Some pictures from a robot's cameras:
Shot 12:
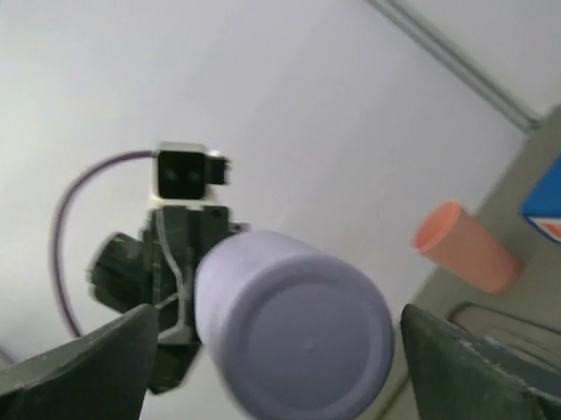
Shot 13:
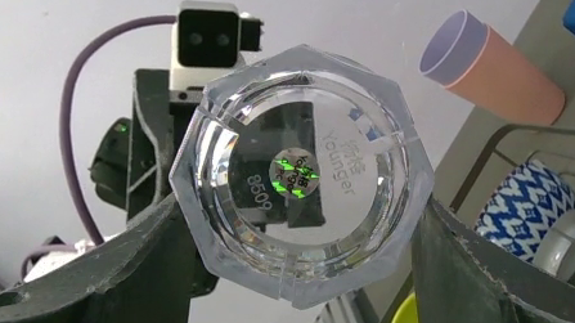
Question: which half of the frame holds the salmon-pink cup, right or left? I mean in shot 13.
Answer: right

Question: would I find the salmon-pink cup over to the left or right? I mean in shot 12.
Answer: right

